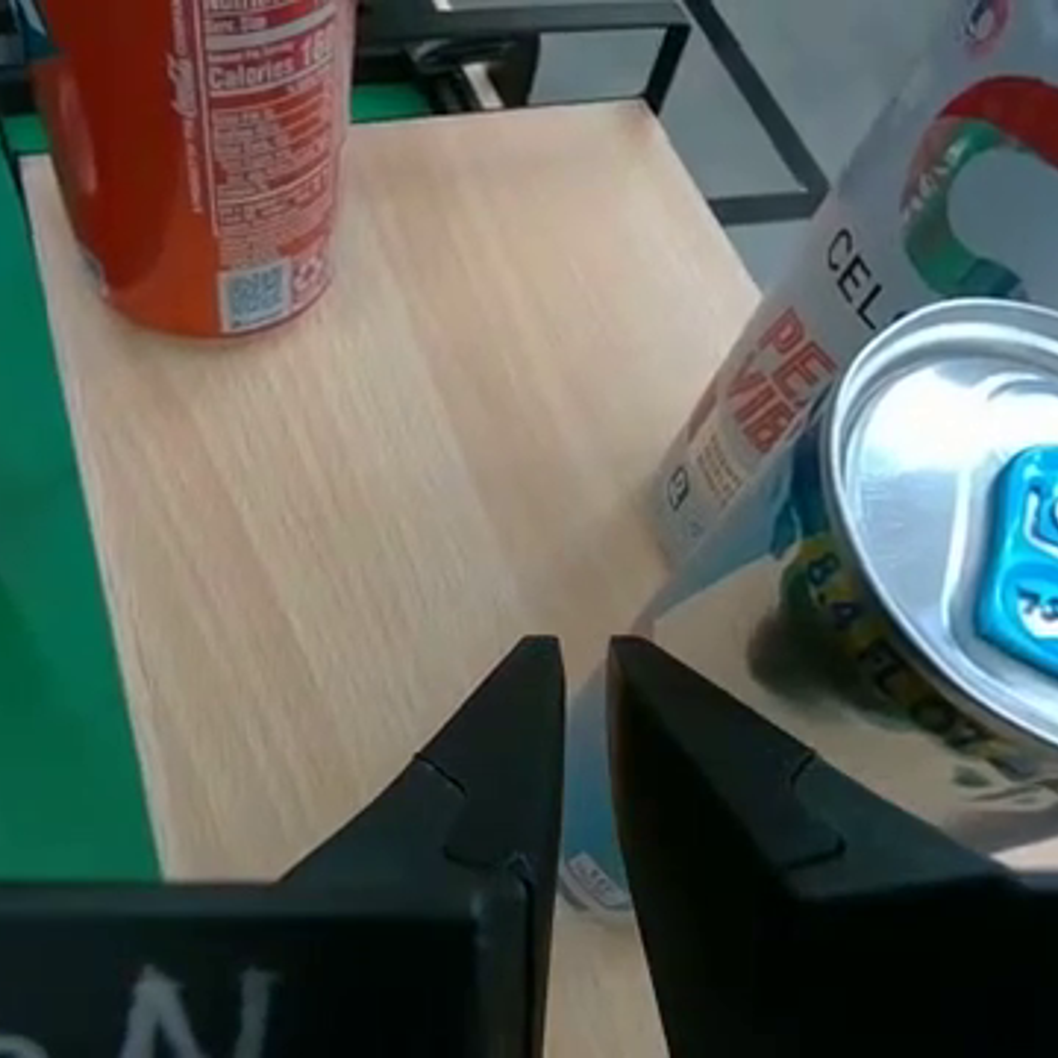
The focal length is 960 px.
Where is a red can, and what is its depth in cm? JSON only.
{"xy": [186, 86], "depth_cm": 17.1}
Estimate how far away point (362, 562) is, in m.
0.220
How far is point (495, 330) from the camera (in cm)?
26.0
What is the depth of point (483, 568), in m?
0.225
